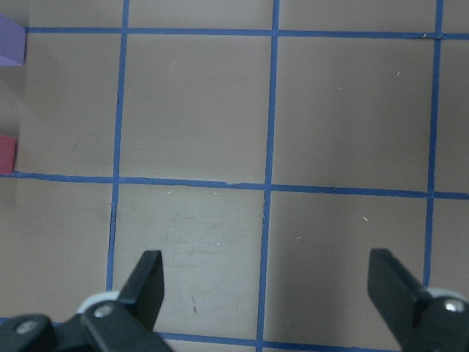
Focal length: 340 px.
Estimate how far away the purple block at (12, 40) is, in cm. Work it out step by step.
Real size ≈ 6.6 cm
Edge pixels: (12, 21), (12, 65)
Size in the image = 65 − 21 = 44 px
Distance from the camera = focal length × real size ÷ size in the image = 340 × 6.6 ÷ 44 = 51.0 cm
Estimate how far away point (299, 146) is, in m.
0.524
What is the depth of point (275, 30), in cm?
53.0
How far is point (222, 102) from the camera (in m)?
0.534
